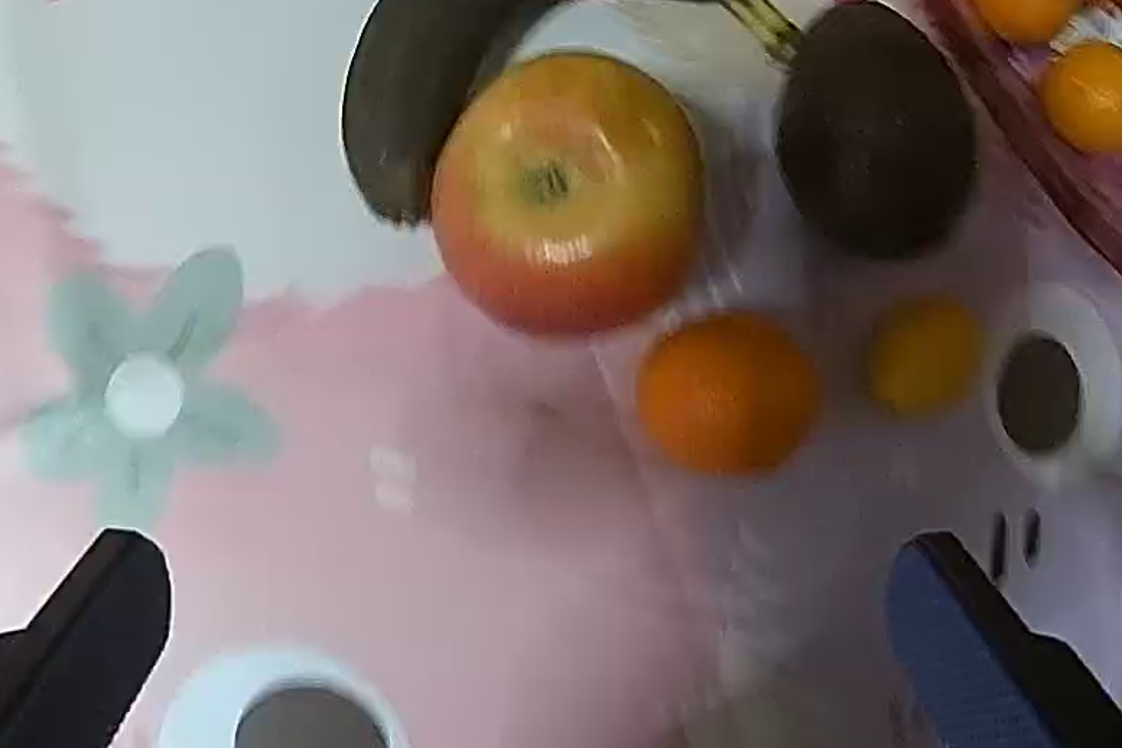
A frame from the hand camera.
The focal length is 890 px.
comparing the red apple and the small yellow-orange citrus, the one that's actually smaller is the small yellow-orange citrus.
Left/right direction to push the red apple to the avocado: right.
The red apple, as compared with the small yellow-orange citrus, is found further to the left in the image.
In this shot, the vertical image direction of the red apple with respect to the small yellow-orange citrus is up.
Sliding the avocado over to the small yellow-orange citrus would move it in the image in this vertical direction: down.
